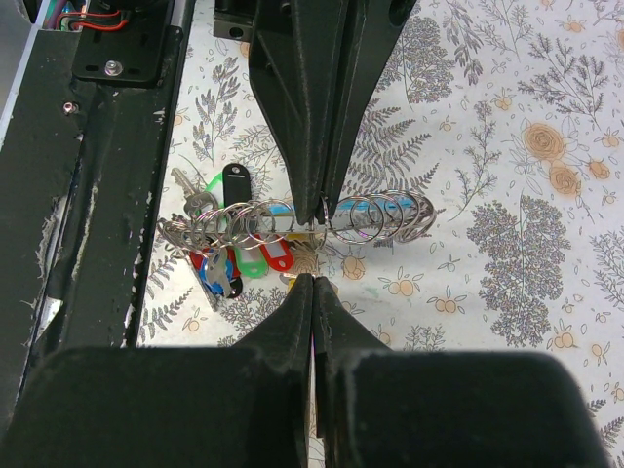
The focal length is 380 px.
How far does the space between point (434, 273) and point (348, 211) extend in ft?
0.49

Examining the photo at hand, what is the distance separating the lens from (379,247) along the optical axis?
0.994 ft

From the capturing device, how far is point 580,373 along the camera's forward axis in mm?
285

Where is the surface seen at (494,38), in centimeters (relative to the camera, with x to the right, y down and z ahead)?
(18.2, -20.2, 38.2)

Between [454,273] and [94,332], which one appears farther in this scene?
[454,273]

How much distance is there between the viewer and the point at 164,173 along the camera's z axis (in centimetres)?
30.6

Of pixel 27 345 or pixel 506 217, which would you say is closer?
pixel 27 345

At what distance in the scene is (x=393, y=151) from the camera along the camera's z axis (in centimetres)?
33.1

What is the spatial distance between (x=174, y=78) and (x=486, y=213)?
0.965 ft

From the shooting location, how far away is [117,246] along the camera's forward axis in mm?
284

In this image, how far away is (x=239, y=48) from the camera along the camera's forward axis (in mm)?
351

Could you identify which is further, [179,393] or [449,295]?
[449,295]

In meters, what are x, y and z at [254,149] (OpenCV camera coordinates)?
(-0.051, -0.074, 0.320)

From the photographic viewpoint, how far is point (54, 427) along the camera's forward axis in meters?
0.03

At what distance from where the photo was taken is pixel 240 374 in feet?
0.11

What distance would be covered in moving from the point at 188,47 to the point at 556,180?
35.3 cm

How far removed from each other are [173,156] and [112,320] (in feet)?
0.44

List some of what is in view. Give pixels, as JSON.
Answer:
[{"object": "light-blue strip", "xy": [278, 209]}]
